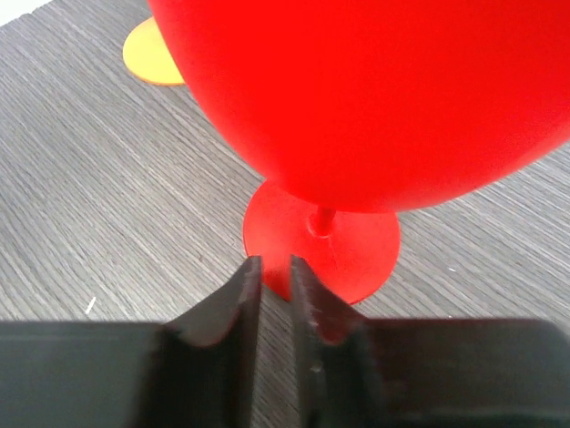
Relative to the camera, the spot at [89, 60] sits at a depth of 23cm.
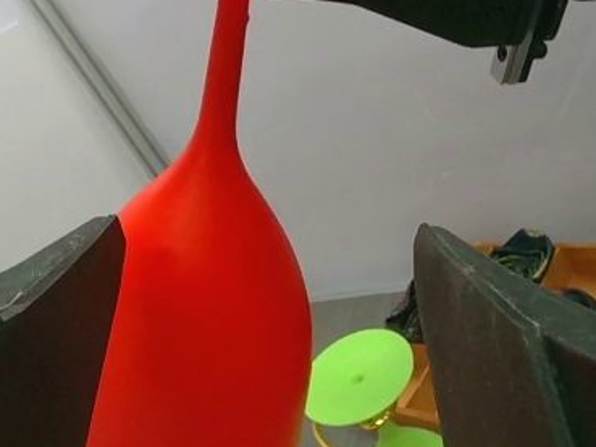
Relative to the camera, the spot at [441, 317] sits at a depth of 13cm.
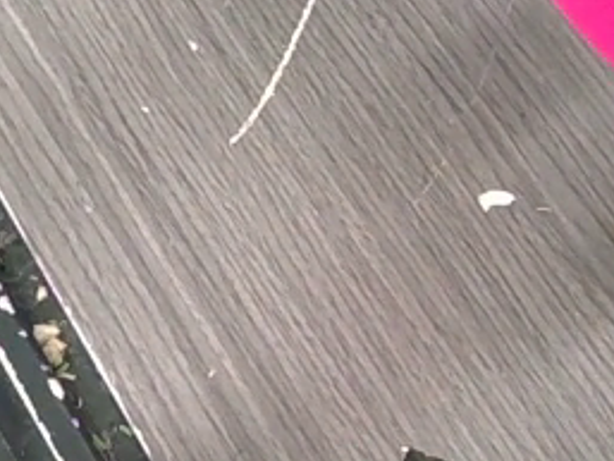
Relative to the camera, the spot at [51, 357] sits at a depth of 24cm.
